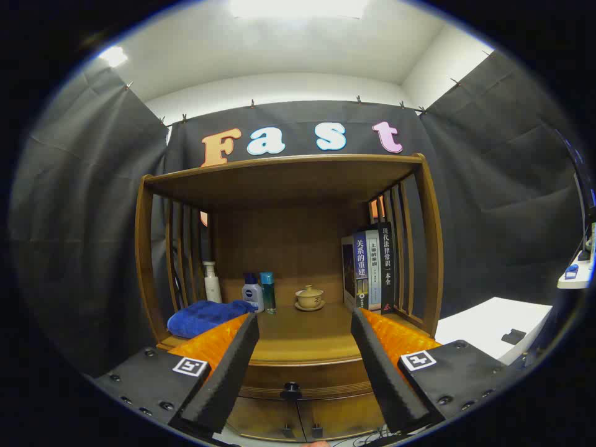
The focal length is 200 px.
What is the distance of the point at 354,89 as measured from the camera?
132.7 cm

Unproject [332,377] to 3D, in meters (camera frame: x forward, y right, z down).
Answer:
(0.252, 0.058, 0.309)

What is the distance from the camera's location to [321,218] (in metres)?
0.668

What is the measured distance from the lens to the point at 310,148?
1.224 metres

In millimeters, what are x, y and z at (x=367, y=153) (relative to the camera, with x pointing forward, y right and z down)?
(1184, 444, -520)

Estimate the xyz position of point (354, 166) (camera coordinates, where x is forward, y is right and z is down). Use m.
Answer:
(0.353, 0.104, -0.123)

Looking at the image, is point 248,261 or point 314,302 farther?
point 248,261

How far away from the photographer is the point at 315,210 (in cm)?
67.2

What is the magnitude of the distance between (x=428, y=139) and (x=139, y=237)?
1.687 m

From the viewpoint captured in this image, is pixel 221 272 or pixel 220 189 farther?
pixel 221 272

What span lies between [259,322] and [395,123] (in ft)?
5.196

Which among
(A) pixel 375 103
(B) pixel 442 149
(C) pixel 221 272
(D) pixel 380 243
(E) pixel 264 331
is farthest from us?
(A) pixel 375 103

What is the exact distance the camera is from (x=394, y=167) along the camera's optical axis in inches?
14.01

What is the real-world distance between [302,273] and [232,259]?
24.1 centimetres

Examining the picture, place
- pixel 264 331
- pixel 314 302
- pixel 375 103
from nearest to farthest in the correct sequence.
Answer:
1. pixel 264 331
2. pixel 314 302
3. pixel 375 103

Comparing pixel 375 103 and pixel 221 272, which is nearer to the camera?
pixel 221 272

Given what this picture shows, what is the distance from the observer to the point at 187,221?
50.5 centimetres

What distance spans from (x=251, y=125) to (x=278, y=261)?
1.160m

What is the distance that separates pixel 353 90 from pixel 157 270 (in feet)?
6.820

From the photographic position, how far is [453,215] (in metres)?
1.050

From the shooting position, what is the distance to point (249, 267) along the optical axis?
0.644m

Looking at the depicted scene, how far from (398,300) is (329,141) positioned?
1.158 meters

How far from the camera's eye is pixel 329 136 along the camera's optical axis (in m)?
1.233
